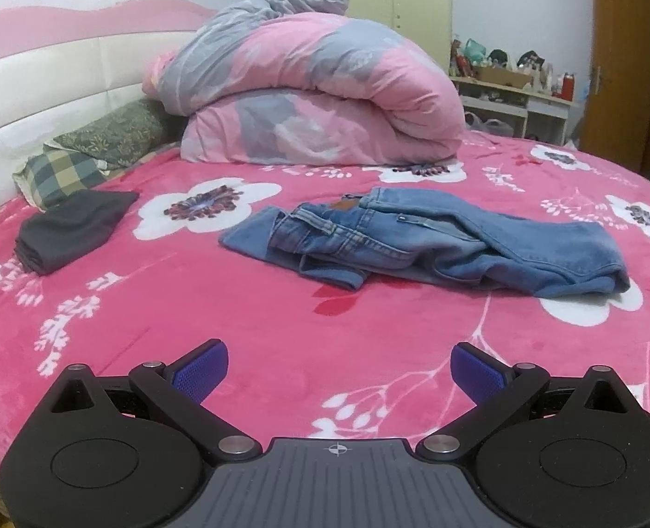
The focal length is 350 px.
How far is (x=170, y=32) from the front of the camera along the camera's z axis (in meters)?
0.990

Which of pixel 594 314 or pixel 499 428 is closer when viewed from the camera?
pixel 499 428

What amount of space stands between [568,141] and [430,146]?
5.647ft

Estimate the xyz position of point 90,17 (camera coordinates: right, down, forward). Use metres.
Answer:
(-0.745, -0.761, 0.677)

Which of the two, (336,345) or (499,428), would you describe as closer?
(499,428)

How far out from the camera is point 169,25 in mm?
979

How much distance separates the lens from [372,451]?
6.1 centimetres

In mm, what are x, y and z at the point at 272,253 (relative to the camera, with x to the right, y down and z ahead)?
(-64, -12, 418)

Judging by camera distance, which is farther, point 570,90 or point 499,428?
point 570,90

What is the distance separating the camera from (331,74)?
2.036ft

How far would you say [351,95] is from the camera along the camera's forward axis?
25.70 inches

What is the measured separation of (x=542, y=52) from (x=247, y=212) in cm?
230.1

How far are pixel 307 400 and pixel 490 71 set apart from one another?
212.2 cm

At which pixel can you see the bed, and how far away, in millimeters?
[292,329], 314 millimeters

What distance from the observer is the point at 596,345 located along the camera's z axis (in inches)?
10.51

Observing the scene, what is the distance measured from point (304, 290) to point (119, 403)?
0.938 feet

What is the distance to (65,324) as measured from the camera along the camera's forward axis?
304 mm

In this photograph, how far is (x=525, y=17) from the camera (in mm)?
1551

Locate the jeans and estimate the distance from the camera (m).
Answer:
(431, 245), 0.351 m
